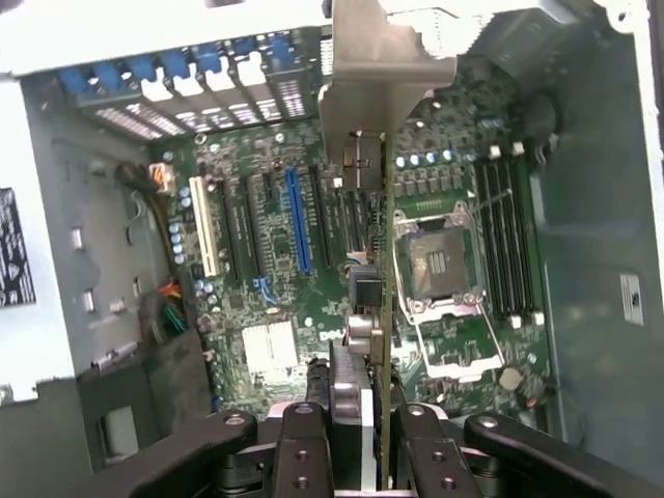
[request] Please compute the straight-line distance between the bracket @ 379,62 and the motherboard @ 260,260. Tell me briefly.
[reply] I'd say 28.9 cm.
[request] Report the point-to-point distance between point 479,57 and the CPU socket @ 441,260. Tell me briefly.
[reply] I'd say 16.9 cm.
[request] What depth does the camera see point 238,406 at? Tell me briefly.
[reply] It's 37.2 cm away.
